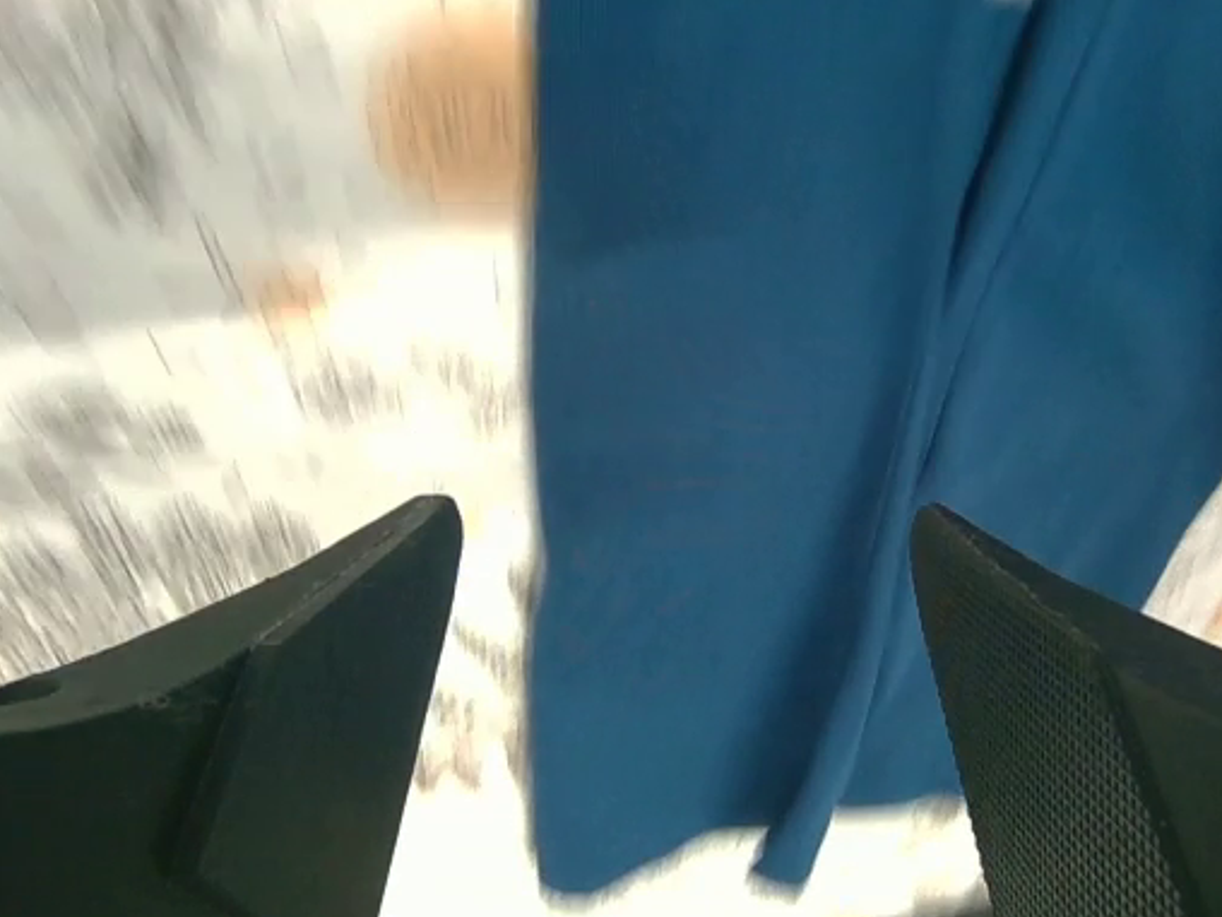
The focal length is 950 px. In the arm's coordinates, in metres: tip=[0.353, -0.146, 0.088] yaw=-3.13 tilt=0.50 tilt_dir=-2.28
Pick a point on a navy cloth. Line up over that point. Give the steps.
Navy cloth: pixel (893, 239)
Spot straight below the gripper: (575, 345)
Gap right in the image ~ 0.072 m
Gap up in the image ~ 0.018 m
Image right, in the arm's axes = (cos(yaw), sin(yaw)) = (cos(-3.13), sin(-3.13)) = (-1.000, -0.012)
Image up, in the arm's axes = (-sin(yaw), cos(yaw)) = (0.012, -1.000)
Move = gap right * image right + gap up * image up = 0.072 * (-1.000, -0.012) + 0.018 * (0.012, -1.000) = (-0.072, -0.019) m
Goal = tip + move = (0.353, -0.146) + (-0.072, -0.019) = (0.281, -0.165) m
Length of the move = sqrt((-0.072)**2 + (-0.019)**2) = 0.074 m
Lined up already (within 0.02 m)? 0.074 >= 0.02, so no
